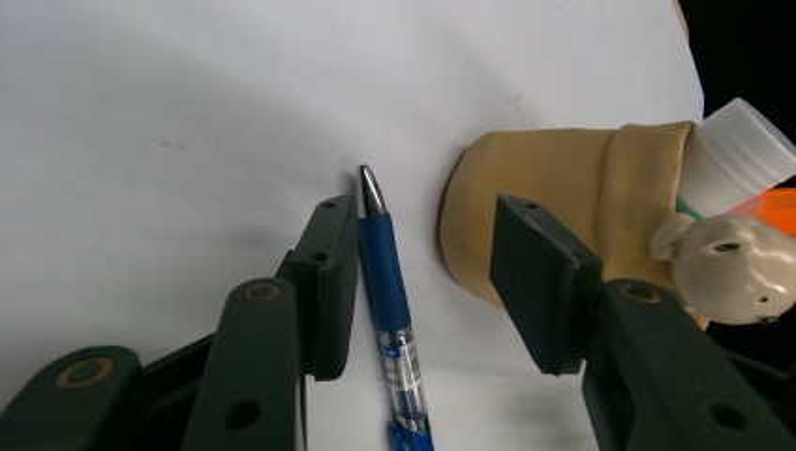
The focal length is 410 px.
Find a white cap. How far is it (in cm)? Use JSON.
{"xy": [738, 158], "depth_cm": 10.9}
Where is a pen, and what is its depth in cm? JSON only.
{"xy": [410, 427], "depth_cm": 14.0}
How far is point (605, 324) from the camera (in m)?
0.070
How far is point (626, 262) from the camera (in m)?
0.113
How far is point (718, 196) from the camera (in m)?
0.116
